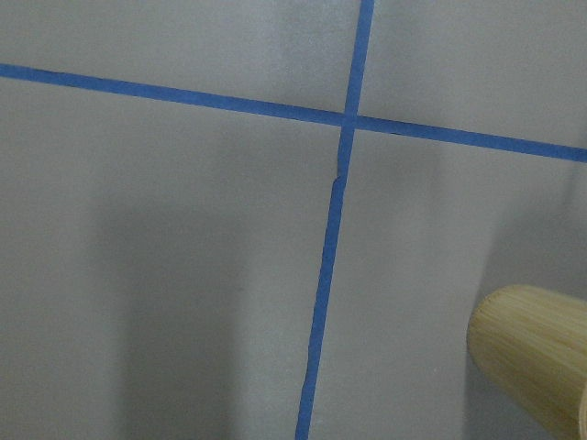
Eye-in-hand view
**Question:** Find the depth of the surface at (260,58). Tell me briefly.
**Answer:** 0.319 metres from the camera.

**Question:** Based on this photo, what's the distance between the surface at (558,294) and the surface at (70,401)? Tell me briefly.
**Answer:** Straight line: 0.368 metres.

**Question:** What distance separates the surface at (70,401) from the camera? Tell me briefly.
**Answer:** The camera is 0.326 metres from the surface at (70,401).

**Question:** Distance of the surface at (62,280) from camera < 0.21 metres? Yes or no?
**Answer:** no

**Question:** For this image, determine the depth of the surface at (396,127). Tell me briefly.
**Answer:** 0.323 metres from the camera.

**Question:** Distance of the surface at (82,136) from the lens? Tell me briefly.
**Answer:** Around 0.318 metres.

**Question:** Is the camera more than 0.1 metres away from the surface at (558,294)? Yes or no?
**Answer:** yes

